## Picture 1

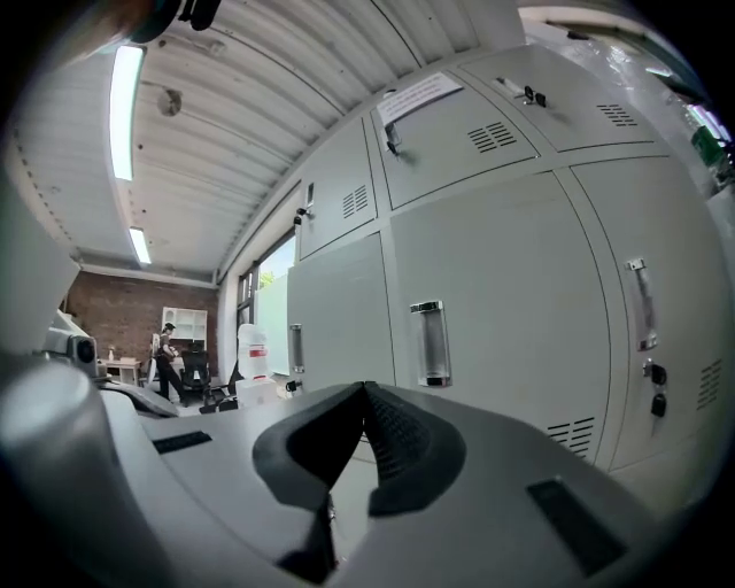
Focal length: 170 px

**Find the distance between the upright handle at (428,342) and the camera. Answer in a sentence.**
In this image, the depth of the upright handle at (428,342) is roughly 22.1 centimetres.

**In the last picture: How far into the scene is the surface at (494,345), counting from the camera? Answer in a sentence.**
The surface at (494,345) has a depth from the camera of 17.3 centimetres.

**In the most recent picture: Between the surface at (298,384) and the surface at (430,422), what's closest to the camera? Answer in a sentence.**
Of the surface at (298,384) and the surface at (430,422), the lower depth value goes to the surface at (430,422).

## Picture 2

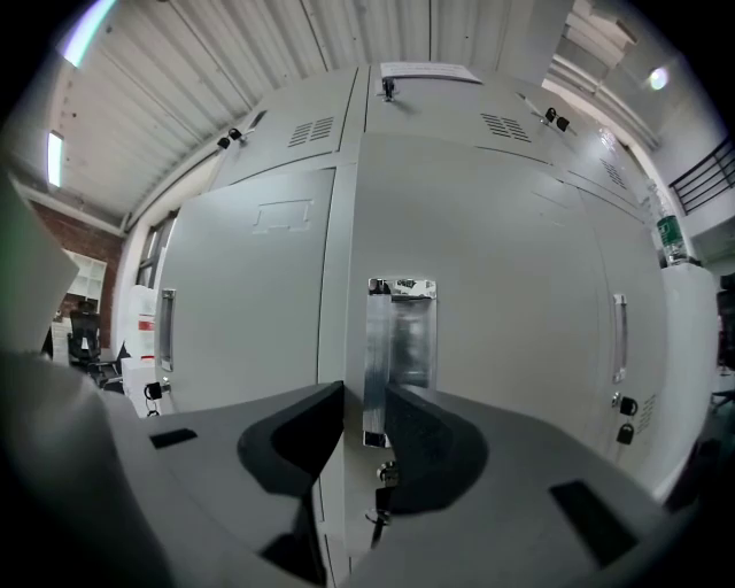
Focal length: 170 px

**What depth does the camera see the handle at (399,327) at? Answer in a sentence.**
Relative to the camera, the handle at (399,327) sits at a depth of 12.9 centimetres.

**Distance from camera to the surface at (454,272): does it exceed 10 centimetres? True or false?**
True.

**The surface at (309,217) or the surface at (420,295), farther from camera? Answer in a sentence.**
Between the surface at (309,217) and the surface at (420,295), the greater distance from the camera belongs to the surface at (309,217).

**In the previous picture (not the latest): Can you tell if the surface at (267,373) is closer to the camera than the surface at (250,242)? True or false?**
True.

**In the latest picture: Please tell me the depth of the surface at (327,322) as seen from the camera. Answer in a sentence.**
The distance from the camera to the surface at (327,322) is 13.9 centimetres.

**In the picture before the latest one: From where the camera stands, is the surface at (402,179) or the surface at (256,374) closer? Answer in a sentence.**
Of the two, the surface at (402,179) and the surface at (256,374), the one nearest the camera is the surface at (402,179).

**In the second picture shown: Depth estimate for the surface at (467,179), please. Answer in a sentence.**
As far as I can tell, the surface at (467,179) is 13.9 centimetres from the camera.

